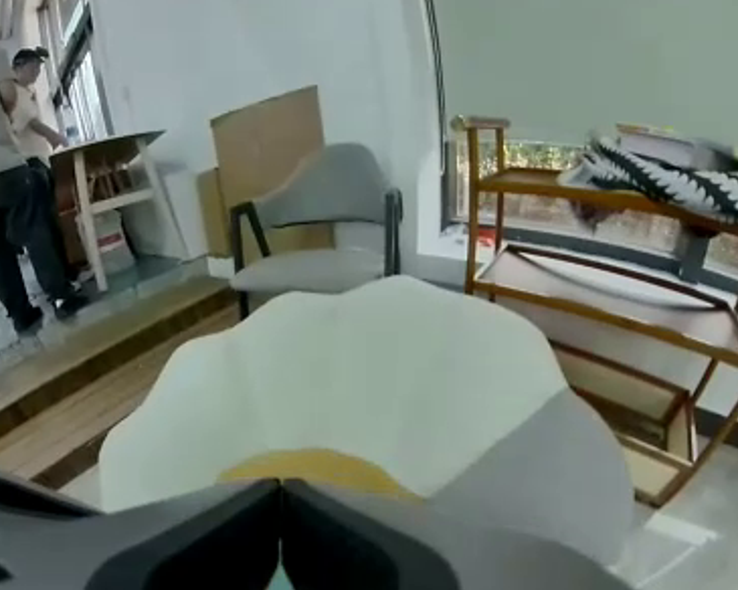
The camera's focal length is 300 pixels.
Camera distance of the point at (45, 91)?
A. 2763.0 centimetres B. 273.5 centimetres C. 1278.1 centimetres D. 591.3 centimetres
B.

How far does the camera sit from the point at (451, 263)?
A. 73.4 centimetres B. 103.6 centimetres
B.

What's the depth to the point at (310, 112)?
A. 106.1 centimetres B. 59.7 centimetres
A.

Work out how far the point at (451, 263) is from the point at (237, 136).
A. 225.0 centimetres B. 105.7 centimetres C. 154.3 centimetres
B.

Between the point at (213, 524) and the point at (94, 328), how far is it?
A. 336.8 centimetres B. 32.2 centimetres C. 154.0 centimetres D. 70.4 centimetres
C.

